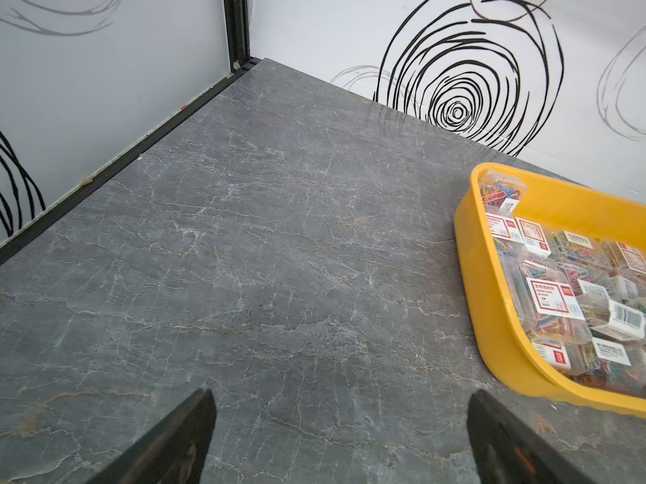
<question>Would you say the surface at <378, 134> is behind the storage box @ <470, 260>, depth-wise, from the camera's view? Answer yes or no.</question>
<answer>yes</answer>
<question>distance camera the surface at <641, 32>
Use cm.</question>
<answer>The camera is 36.1 centimeters from the surface at <641, 32>.</answer>
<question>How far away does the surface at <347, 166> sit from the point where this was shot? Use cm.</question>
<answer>About 38.5 centimeters from the camera.</answer>
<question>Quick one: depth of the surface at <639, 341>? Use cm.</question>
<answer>I'd estimate 25.1 centimeters.</answer>
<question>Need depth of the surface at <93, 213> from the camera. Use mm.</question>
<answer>Around 279 millimeters.</answer>
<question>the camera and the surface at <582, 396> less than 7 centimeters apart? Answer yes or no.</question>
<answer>no</answer>
